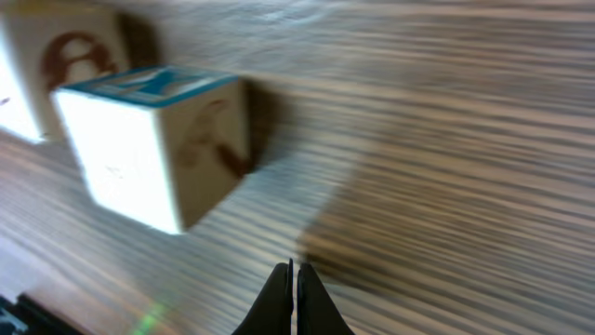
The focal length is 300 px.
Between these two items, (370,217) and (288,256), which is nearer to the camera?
(370,217)

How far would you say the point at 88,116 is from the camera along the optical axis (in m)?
0.061

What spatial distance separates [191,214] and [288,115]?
3.3 cm

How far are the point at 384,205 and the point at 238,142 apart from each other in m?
0.041

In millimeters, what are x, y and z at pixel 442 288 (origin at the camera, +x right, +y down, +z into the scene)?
(39, 32, 78)

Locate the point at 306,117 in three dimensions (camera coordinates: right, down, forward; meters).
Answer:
(0.003, -0.012, 0.073)

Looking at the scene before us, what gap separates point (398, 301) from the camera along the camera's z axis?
0.087 m

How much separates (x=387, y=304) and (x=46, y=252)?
0.242 meters

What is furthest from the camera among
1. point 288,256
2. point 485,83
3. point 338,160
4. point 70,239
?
point 70,239

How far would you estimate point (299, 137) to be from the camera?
0.076 metres

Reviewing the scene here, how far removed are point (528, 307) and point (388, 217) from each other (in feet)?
0.124

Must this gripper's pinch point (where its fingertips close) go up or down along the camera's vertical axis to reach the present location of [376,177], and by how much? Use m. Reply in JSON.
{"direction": "up", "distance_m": 0.032}

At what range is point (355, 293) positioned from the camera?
0.094 m

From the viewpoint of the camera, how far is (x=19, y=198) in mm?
187

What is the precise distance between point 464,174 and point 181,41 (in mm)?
75

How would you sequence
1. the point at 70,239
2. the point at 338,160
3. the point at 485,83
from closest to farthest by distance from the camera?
the point at 485,83 < the point at 338,160 < the point at 70,239

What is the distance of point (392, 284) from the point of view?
3.36 inches

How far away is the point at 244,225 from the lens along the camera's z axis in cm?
10.2

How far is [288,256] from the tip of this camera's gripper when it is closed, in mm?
7

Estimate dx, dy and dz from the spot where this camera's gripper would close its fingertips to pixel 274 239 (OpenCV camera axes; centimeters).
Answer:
(-0.6, -1.1, 0.4)

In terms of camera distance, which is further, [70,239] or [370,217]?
[70,239]

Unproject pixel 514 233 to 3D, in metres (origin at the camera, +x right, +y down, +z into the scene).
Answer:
(0.047, 0.014, 0.064)

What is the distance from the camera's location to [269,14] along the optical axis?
6.5cm

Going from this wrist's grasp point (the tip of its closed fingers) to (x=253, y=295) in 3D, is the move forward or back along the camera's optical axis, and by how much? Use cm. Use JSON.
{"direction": "forward", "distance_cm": 2.5}

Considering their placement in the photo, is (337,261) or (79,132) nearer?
(79,132)

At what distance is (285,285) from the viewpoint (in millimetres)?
76
